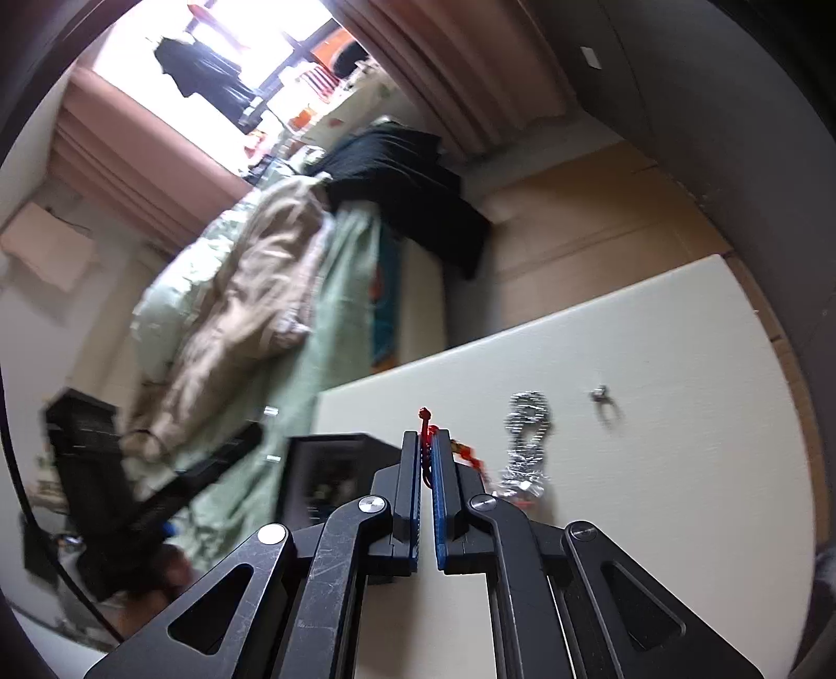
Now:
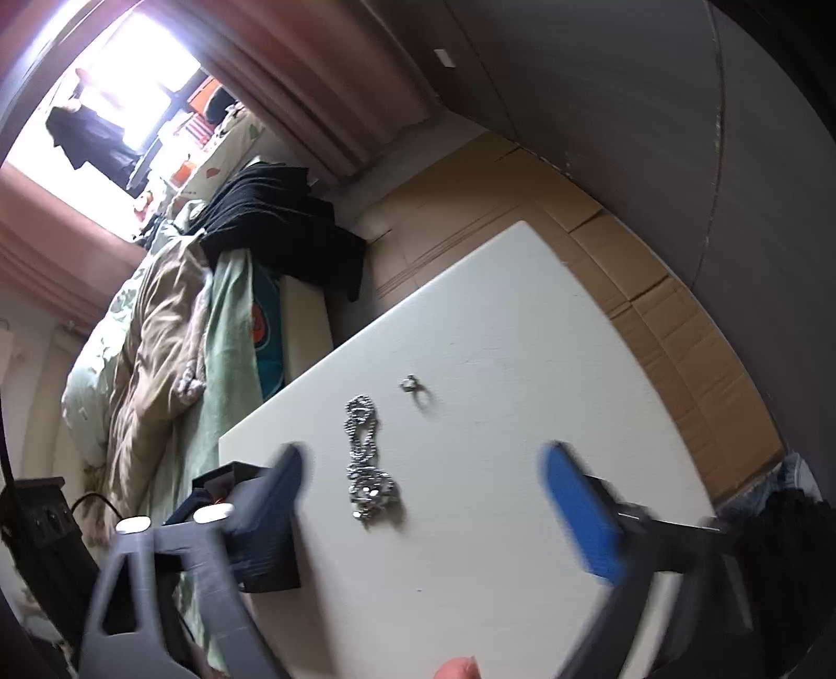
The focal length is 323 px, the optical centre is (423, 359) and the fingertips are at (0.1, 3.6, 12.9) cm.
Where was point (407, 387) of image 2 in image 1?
[596, 396]
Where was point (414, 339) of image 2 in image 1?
[601, 347]
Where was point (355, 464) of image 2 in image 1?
[515, 466]
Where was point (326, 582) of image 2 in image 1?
[433, 586]
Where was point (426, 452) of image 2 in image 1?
[604, 470]
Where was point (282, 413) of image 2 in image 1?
[419, 386]
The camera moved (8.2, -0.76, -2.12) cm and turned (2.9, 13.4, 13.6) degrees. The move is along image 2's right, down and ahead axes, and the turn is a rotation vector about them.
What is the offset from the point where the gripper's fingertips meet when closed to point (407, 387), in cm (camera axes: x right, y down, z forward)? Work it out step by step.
Match in image 1: (596, 396)
Lens distortion: too large to triangulate
Depth by eye: about 23.2 cm
Right of the camera = (x - centre x) * depth / focal length = (407 - 423) * 23.2 / 323 = -1.1 cm
Down from the camera = (y - centre y) * depth / focal length = (387 - 359) * 23.2 / 323 = 2.0 cm
From the fingertips = (right, down, depth) - fingertips = (-1.1, 2.0, 23.2) - (0.1, 3.6, 12.9) = (-1.2, -1.6, 10.3) cm
Between the fingers? no
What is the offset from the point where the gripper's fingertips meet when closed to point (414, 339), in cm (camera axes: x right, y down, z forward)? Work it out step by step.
Match in image 1: (601, 347)
Lens distortion: too large to triangulate
Depth by eye: about 25.1 cm
Right of the camera = (x - centre x) * depth / focal length = (414 - 423) * 25.1 / 323 = -0.7 cm
Down from the camera = (y - centre y) * depth / focal length = (339 - 359) * 25.1 / 323 = -1.6 cm
From the fingertips = (right, down, depth) - fingertips = (-0.7, -1.6, 25.1) - (0.1, 3.6, 12.9) = (-0.8, -5.2, 12.2) cm
Between the fingers? no
